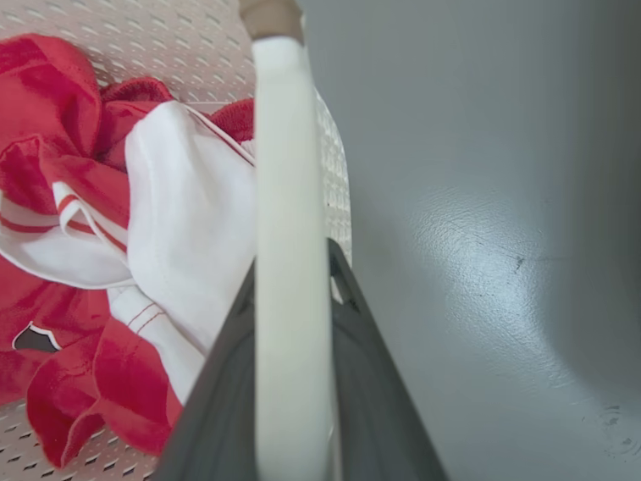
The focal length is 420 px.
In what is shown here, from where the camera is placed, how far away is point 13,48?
159 millimetres

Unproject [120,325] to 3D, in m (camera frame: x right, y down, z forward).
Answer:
(-0.088, 0.038, 0.177)

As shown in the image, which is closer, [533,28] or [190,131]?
[190,131]

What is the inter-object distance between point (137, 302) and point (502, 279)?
0.184 m

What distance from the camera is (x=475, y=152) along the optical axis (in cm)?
22.6

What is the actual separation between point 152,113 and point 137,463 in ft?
0.569

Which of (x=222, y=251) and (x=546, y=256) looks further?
(x=546, y=256)

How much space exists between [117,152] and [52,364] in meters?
0.117

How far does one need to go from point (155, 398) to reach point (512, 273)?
0.190 m

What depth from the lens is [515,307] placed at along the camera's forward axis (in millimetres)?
231

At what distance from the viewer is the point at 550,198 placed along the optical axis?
0.228 metres

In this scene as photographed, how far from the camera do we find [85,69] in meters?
0.161

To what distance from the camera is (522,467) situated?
247 mm

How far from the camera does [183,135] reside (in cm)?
15.7

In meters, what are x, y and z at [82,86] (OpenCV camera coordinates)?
(-0.099, -0.064, 0.160)

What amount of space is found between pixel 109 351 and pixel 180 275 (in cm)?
5.5

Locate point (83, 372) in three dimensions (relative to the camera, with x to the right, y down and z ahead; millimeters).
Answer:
(-121, 67, 202)

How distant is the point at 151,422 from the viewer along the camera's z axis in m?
0.186

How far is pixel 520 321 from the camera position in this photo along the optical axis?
0.761ft

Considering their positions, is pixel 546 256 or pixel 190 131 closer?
pixel 190 131

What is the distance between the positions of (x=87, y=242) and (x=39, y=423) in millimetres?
110
